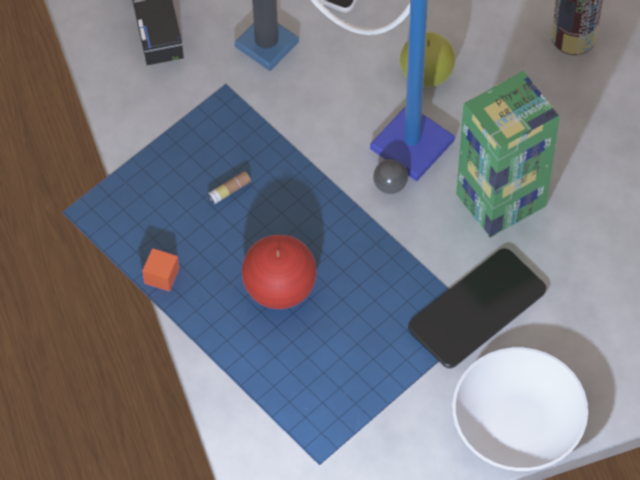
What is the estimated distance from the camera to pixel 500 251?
263.7cm

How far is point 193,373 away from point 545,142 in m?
0.458

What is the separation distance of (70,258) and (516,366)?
1.294 meters

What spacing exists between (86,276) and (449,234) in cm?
114.5

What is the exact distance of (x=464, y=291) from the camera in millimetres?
2613

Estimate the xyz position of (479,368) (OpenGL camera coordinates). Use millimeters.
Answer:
(172, -139, -2545)

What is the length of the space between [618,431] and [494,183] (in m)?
0.298

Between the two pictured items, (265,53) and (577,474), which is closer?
(265,53)

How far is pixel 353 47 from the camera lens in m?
2.778

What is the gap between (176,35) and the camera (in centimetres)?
274.4

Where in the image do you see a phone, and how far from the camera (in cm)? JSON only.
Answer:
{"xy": [477, 308], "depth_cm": 260.3}

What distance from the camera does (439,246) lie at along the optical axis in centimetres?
265.1

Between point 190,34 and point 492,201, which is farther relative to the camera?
point 190,34

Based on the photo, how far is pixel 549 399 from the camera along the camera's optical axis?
8.373 feet

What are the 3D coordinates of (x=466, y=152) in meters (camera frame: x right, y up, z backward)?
(0.160, 0.096, -2.580)

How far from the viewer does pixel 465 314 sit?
8.529 ft

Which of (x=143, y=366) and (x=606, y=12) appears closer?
(x=606, y=12)

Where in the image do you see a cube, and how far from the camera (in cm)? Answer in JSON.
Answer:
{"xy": [161, 269], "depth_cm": 260.6}

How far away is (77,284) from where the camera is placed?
3.675m
